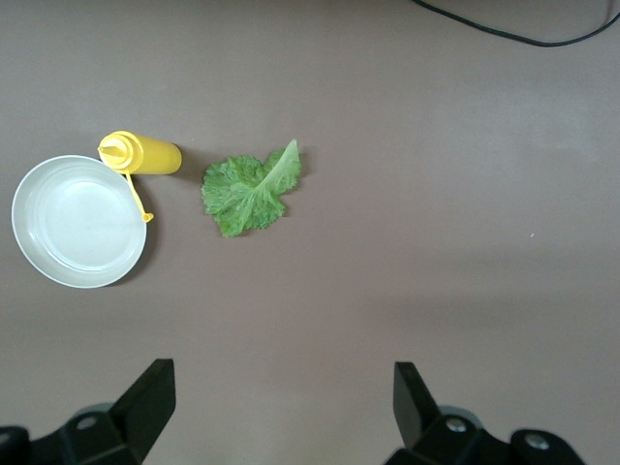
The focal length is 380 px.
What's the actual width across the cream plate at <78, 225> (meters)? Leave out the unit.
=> 0.184
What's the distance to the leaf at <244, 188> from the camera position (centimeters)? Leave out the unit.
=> 54.1
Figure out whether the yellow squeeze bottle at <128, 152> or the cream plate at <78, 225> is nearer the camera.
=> yellow squeeze bottle
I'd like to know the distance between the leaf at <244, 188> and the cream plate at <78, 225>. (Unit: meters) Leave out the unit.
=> 0.267
